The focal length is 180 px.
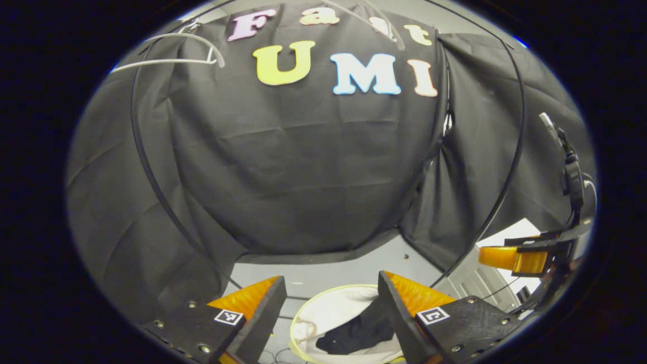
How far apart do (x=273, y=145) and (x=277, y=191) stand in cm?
28.0

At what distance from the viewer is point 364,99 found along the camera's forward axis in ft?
2.58

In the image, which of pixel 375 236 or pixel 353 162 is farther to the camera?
pixel 375 236

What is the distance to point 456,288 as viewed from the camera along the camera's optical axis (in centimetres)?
49.5

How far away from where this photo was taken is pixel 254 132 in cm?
80.4

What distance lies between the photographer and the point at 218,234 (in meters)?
0.96

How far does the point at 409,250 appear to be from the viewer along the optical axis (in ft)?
3.42

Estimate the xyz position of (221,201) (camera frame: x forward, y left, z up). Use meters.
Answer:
(0.929, 0.603, -0.123)

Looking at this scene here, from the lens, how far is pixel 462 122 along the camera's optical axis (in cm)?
75.3

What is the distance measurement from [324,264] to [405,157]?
0.91 meters

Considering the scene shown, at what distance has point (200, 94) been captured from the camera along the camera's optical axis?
652 mm

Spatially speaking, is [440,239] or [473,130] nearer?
[473,130]

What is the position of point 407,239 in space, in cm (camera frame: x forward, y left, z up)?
(111.0, -59.6, -45.6)

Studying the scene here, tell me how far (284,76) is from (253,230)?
102.8 centimetres

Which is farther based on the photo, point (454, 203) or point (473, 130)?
point (454, 203)

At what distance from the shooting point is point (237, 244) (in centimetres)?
109.6

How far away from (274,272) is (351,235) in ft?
1.96

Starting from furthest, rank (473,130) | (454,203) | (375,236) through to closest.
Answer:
(375,236)
(454,203)
(473,130)

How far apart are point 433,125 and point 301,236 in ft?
3.90

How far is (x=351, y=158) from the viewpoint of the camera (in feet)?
2.98

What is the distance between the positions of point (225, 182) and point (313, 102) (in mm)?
663

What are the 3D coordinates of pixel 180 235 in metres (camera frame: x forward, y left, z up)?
(0.676, 0.757, -0.301)

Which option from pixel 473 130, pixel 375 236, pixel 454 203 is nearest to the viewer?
pixel 473 130
